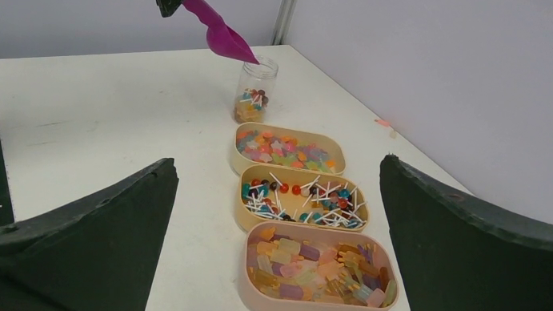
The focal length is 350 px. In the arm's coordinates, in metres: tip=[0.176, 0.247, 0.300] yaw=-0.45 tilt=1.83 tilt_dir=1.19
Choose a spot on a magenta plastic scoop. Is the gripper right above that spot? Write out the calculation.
Magenta plastic scoop: pixel (226, 43)
Spot straight below the gripper: below the picture
Offset right in the picture ≈ -0.053 m
Offset up in the picture ≈ 0.383 m
Picture right, in the arm's axes = (cos(yaw), sin(yaw)) = (cos(-0.45), sin(-0.45)) = (0.900, -0.435)
Picture up, in the arm's axes = (-sin(yaw), cos(yaw)) = (0.435, 0.900)
Move = offset right × picture right + offset up × picture up = -0.053 × (0.900, -0.435) + 0.383 × (0.435, 0.900) = (0.119, 0.368) m
New position = tip + move = (0.176, 0.247) + (0.119, 0.368) = (0.295, 0.615) m
Length of the move = √(0.119² + 0.368²) = 0.387 m
Lined up (within 0.02 m)? 0.387 ≥ 0.02, so no
